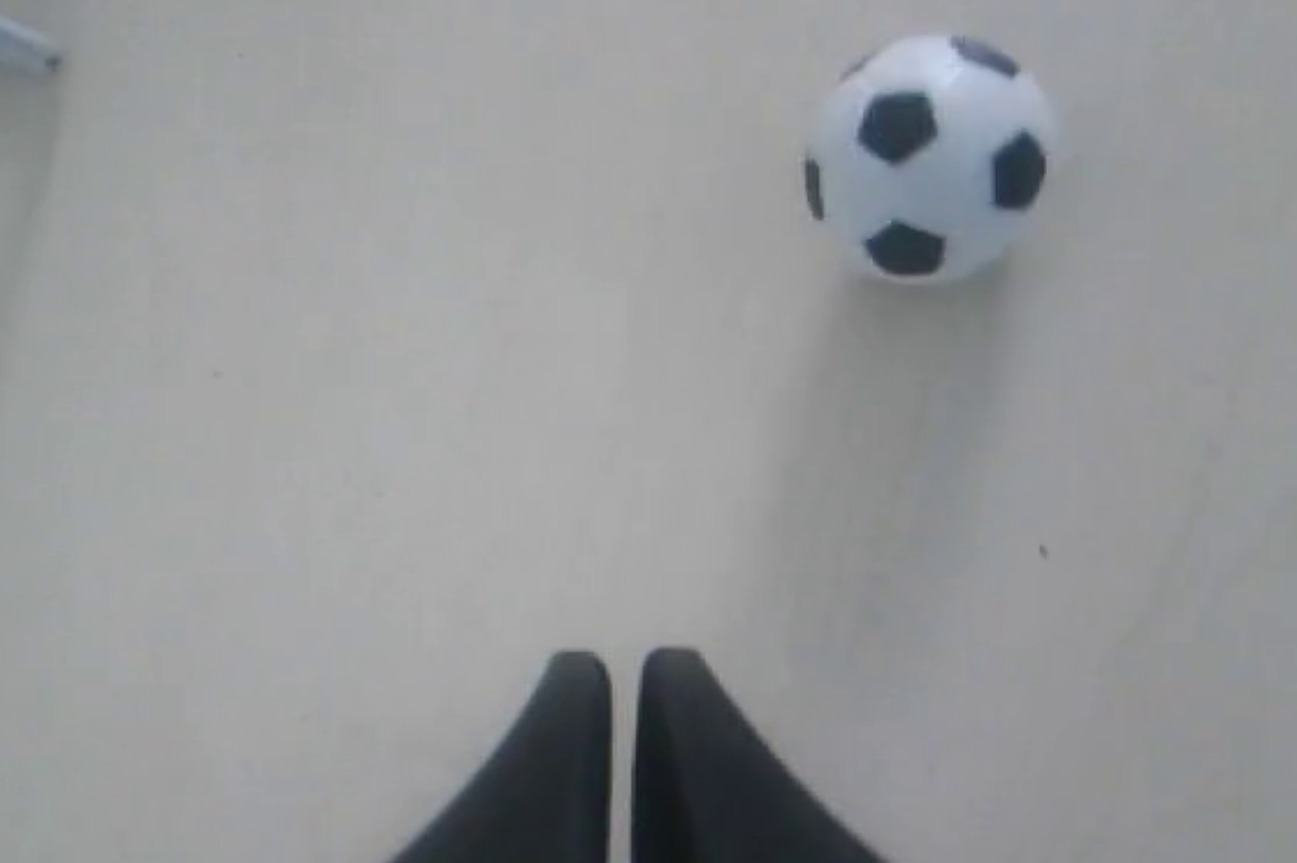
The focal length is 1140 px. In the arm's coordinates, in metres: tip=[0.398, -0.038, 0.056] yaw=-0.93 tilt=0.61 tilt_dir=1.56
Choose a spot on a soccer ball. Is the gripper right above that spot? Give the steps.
Soccer ball: at (926, 158)
Where the gripper would land: (862, 681)
Error right in the image ≈ 0.018 m
Error up in the image ≈ 0.074 m
Image right, in the arm's axes = (cos(yaw), sin(yaw)) = (cos(-0.93), sin(-0.93)) = (0.598, -0.802)
Image up, in the arm's axes = (-sin(yaw), cos(yaw)) = (0.802, 0.598)
Move = error right × image right + error up × image up = 0.018 × (0.598, -0.802) + 0.074 × (0.802, 0.598) = (0.070, 0.030) m
New position = tip + move = (0.398, -0.038) + (0.070, 0.030) = (0.468, -0.008) m
Length of the move = √(0.070² + 0.030²) = 0.076 m
Lined up (within 0.02 m)? 0.076 ≥ 0.02, so no
